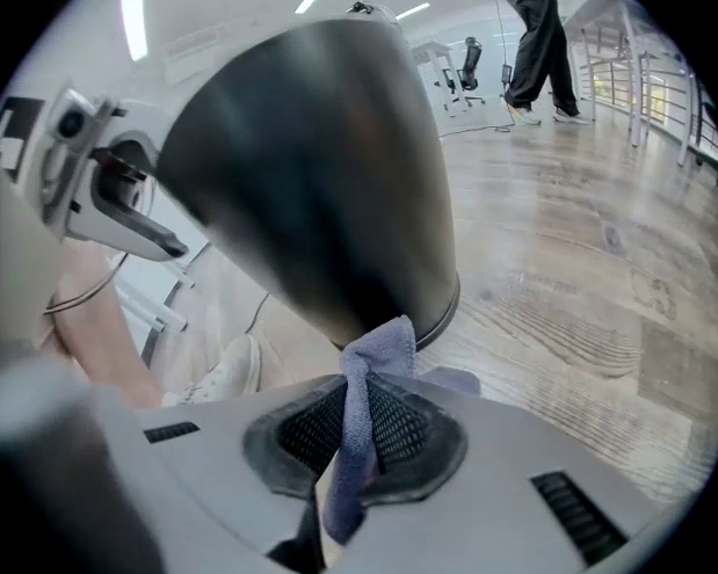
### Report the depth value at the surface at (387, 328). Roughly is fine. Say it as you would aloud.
One hundred nineteen millimetres.

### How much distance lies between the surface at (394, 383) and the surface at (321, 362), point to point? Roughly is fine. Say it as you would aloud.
One hundred seventy-five millimetres.

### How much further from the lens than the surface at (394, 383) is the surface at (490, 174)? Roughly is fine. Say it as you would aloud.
Two hundred fifty millimetres.

